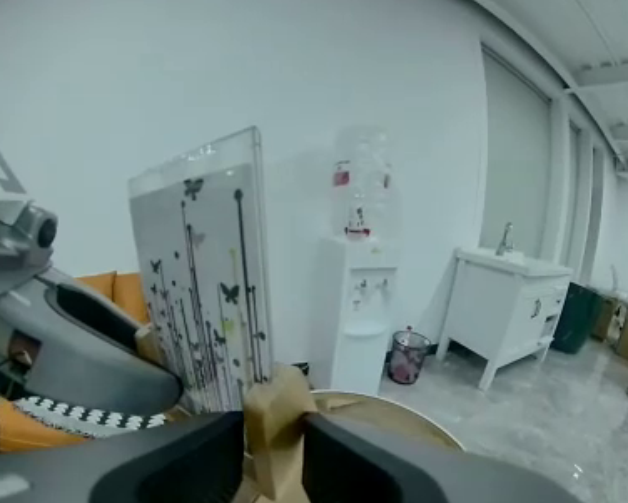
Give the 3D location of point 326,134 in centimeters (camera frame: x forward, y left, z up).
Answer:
(120.0, -6.9, 56.4)

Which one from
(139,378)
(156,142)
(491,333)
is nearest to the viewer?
(139,378)

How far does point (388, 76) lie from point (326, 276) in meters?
1.14

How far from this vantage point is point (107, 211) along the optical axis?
88.3 cm

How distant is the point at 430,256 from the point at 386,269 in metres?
0.61

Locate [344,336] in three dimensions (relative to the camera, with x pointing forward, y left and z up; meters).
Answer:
(1.044, -0.139, -0.361)

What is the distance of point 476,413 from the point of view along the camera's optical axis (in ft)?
3.58

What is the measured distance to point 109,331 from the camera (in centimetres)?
12.6

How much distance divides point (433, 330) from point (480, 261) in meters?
0.55

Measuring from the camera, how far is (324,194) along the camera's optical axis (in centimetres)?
123.5

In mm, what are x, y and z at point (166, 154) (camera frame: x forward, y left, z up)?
(955, 616, 439)

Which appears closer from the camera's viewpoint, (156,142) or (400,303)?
(156,142)

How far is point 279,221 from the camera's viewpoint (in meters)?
1.17

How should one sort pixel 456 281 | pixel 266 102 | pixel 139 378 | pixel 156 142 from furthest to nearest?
1. pixel 456 281
2. pixel 266 102
3. pixel 156 142
4. pixel 139 378

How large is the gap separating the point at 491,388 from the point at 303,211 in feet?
5.11

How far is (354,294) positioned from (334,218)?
349 mm

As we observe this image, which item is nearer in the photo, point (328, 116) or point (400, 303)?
point (328, 116)

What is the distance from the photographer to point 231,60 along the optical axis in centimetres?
99.7

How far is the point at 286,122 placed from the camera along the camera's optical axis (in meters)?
1.13

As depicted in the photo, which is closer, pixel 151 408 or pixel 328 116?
pixel 151 408

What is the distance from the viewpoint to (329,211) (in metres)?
1.25

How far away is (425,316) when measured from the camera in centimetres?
158.2

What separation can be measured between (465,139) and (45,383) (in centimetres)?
198.5
